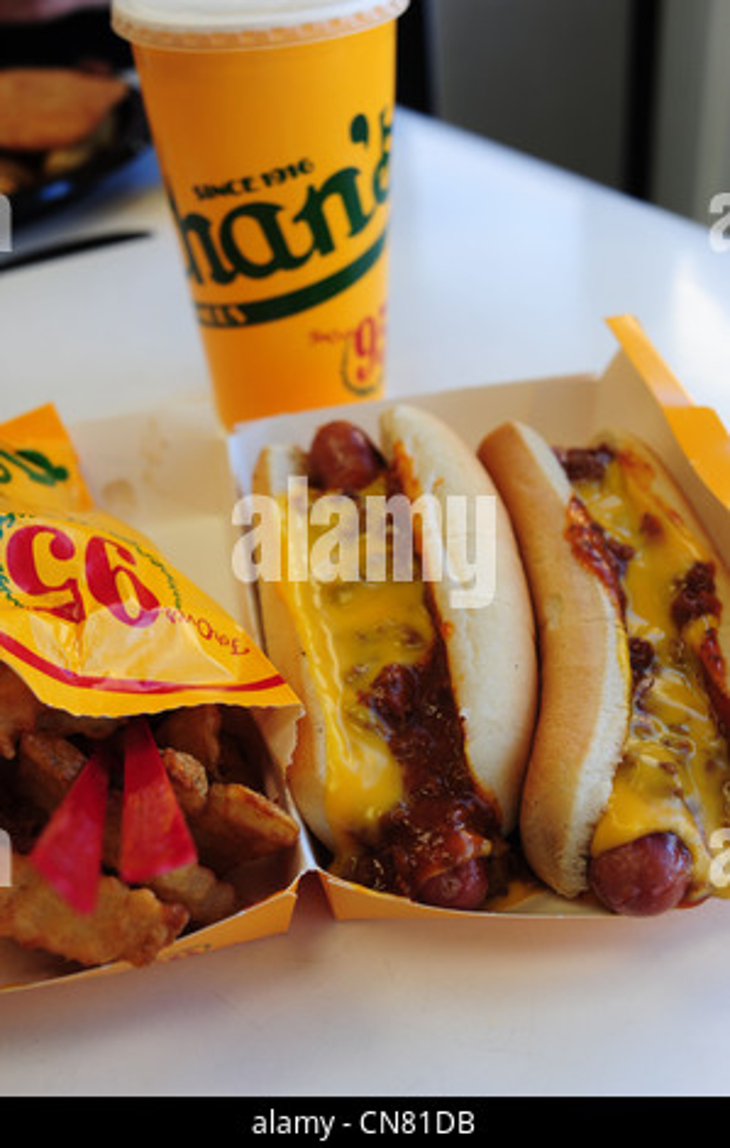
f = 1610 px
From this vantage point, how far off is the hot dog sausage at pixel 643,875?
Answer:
15.9 in
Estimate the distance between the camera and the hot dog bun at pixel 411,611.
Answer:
18.3 in
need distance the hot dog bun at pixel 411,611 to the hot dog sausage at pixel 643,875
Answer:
4.2 in
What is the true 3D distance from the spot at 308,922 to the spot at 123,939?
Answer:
2.2 in
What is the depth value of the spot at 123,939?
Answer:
15.7 in
